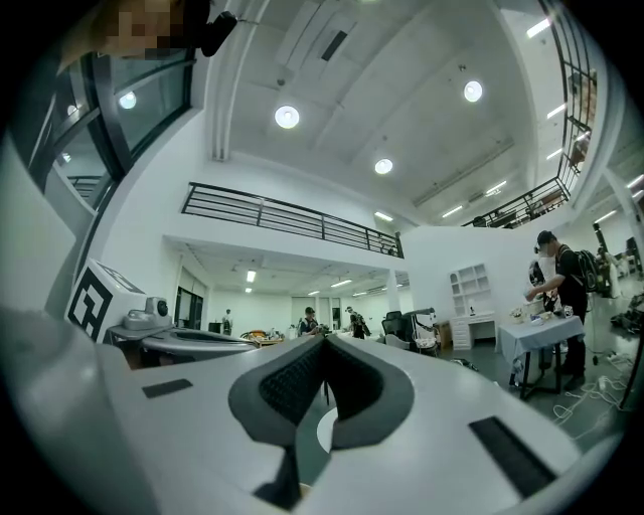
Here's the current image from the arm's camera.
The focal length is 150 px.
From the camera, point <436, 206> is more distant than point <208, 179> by 4.30 m.
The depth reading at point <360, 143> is 4.77 m.
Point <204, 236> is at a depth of 2.58 m.
